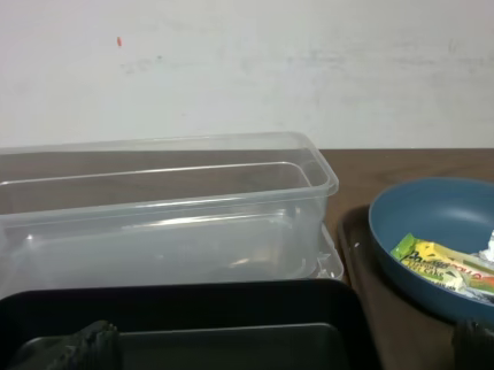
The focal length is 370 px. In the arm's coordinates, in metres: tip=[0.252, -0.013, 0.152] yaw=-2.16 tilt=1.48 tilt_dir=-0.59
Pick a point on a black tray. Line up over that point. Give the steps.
Black tray: pixel (245, 346)
Going straight down, the gripper lands: below the image
Gap right in the image ≈ -0.025 m
Gap up in the image ≈ 0.125 m
Image right, in the arm's axes = (cos(yaw), sin(yaw)) = (cos(-2.16), sin(-2.16)) = (-0.556, -0.831)
Image up, in the arm's axes = (-sin(yaw), cos(yaw)) = (0.831, -0.556)
Move = gap right × image right + gap up × image up = -0.025 × (-0.556, -0.831) + 0.125 × (0.831, -0.556) = (0.118, -0.049) m
Target = tip + move = (0.252, -0.013) + (0.118, -0.049) = (0.370, -0.062) m
Length of the move = √(0.118² + (-0.049)²) = 0.128 m
Already lined up (within 0.02 m)? 0.128 ≥ 0.02, so no
